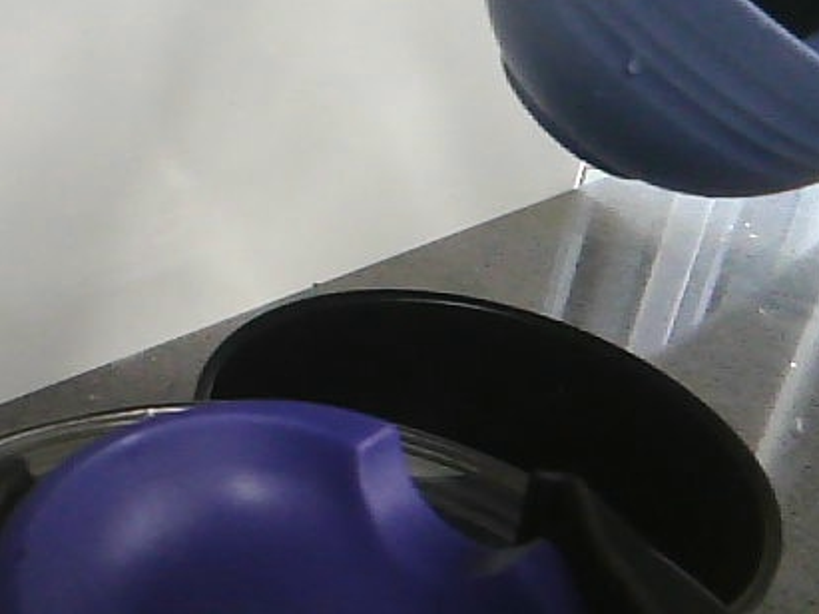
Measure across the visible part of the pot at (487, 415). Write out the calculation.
True size ≈ 17.2 cm
Edge pixels: (262, 313), (780, 516)
Size in pixels = √((780 - 262)² + (516 - 313)²) = 556 px
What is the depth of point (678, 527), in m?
0.306
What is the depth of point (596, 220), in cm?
83.8
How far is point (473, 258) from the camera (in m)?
0.738
